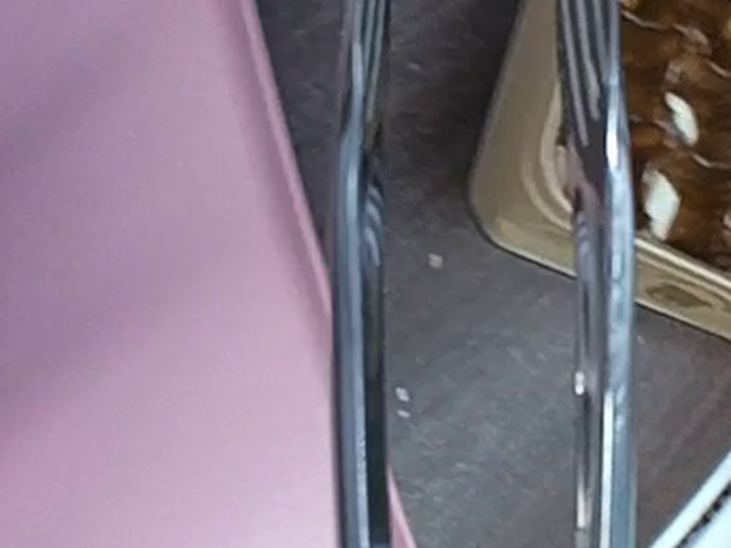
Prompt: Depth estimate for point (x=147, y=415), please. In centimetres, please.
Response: 22.8 centimetres

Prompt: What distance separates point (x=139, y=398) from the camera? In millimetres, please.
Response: 228 millimetres

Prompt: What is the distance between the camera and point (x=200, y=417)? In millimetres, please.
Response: 233 millimetres

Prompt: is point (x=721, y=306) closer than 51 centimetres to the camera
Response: yes

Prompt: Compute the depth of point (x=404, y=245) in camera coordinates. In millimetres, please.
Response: 260 millimetres

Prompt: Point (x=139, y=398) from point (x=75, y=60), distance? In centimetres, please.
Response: 11.7 centimetres

